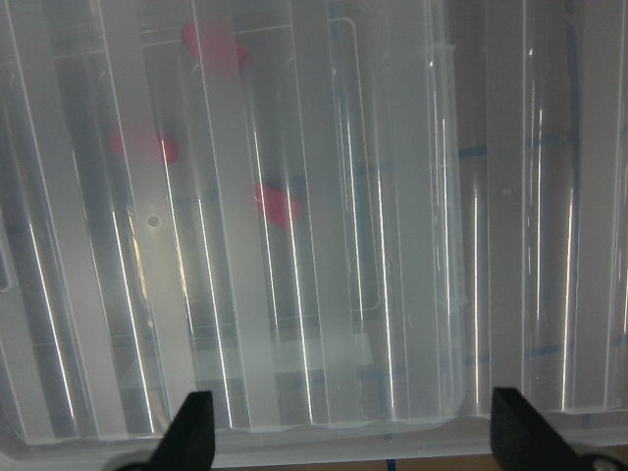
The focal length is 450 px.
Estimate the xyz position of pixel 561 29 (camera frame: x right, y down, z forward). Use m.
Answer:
(0.244, -0.205, 0.456)

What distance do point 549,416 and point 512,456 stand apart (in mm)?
481

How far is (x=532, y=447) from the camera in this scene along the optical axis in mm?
118

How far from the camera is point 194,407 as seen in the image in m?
0.132

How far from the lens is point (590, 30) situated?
0.456 m

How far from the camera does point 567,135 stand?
18.82 inches

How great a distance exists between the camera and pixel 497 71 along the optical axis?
465mm

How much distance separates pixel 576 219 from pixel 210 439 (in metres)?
0.482

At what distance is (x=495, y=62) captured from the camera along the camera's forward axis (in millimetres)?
463

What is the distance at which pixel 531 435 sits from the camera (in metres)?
0.118

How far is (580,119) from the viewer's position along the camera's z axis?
0.474 m

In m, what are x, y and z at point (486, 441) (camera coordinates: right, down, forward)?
(0.127, 0.159, 0.345)

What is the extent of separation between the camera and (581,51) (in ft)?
1.509

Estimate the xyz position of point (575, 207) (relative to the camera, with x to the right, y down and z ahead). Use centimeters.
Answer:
(27.9, -2.7, 49.4)
